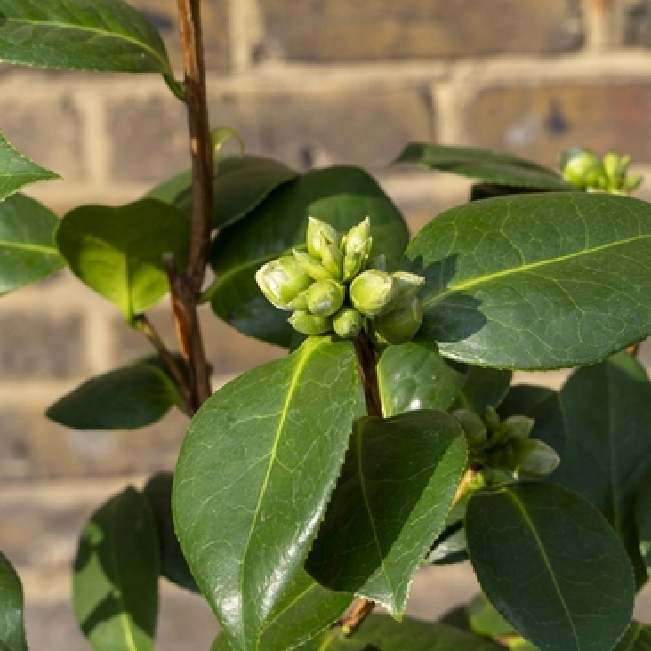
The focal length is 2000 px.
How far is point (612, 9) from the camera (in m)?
1.281
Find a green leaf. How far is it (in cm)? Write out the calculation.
Location: (262, 481)
Endpoints: (219, 623), (312, 338)
Span in pixels = √((312 − 219)² + (623 − 338)²) = 300 px
Actual span ≈ 8.1 cm
Distance from the camera = focal length × actual span / span in pixels = 2000 × 8.1 / 300 = 54.0 cm
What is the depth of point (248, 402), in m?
0.556
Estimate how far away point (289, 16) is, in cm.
128.1
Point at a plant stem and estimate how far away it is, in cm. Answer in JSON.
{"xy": [196, 105], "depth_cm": 63.4}
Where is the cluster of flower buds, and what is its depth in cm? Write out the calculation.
Location: (342, 287)
Endpoints: (262, 265), (422, 313)
Span in pixels = √((422 − 262)² + (313 − 265)²) = 167 px
Actual span ≈ 4.7 cm
Distance from the camera = focal length × actual span / span in pixels = 2000 × 4.7 / 167 = 56.3 cm
